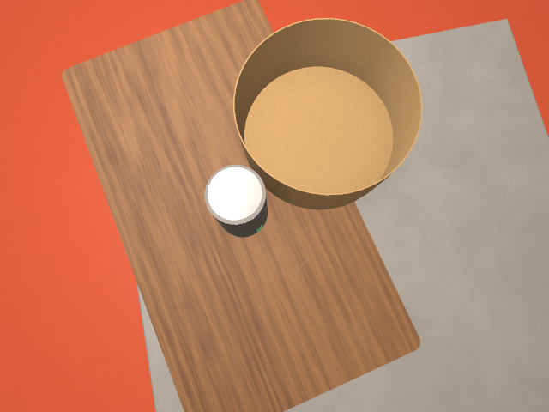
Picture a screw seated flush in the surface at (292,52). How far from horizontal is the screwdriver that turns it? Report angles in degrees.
3
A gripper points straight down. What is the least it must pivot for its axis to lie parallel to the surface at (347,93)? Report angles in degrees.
90
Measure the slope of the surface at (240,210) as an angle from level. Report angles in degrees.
0
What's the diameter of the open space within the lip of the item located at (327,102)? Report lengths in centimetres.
21
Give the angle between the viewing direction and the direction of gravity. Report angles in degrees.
11
